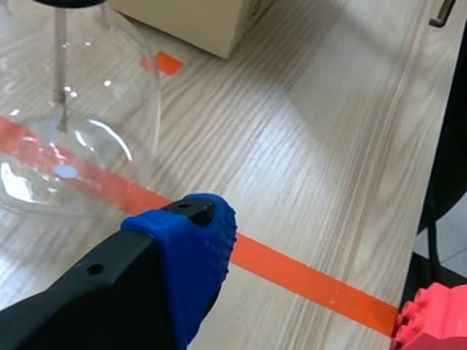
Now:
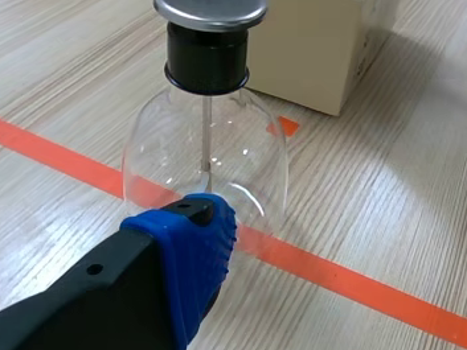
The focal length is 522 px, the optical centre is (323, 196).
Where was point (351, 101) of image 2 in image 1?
[243, 44]
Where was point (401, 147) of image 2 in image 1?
[293, 98]
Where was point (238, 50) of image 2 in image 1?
out of view
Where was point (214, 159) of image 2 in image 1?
[68, 88]
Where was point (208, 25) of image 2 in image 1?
out of view
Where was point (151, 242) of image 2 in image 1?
on the gripper
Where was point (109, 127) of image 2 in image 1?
out of view
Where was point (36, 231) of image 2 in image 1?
out of view
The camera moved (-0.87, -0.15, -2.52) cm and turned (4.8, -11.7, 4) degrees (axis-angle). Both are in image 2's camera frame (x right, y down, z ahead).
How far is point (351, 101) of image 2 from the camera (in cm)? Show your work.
Same point in image 1: (243, 44)
Lens distortion: small
Corrected for the turn = (243, 44) rotated by (-4.8, 11.7, -4) degrees = (342, 94)
Parallax in x = 342 − 351 = -9 px, too small to triangulate
Depth by eye ≈ 44.8 cm
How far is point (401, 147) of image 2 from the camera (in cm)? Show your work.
Same point in image 1: (293, 98)
Lens distortion: small
Corrected for the turn = (293, 98) rotated by (-4.8, 11.7, -4) degrees = (395, 141)
Parallax in x = 395 − 401 = -6 px, too small to triangulate
Depth by eye ≈ 41.5 cm
